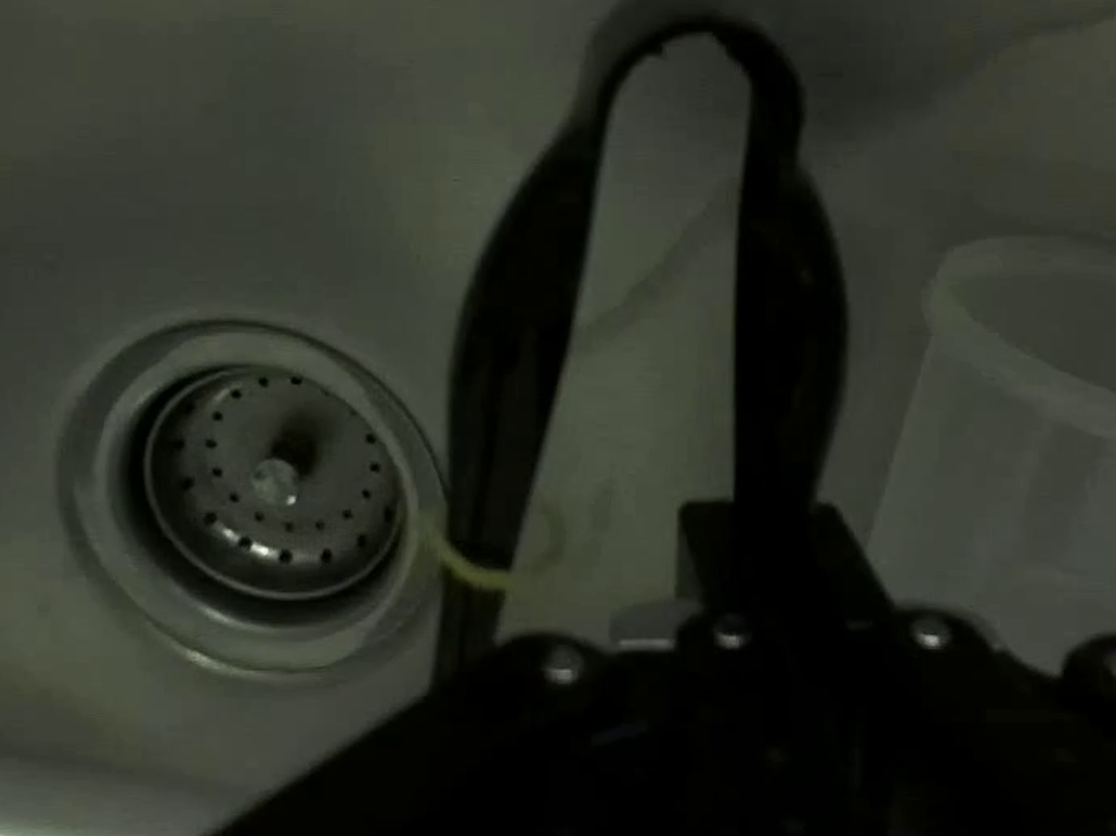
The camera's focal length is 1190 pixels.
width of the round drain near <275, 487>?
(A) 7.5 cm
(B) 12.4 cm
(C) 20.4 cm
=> A
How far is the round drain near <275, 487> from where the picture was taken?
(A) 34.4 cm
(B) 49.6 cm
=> A
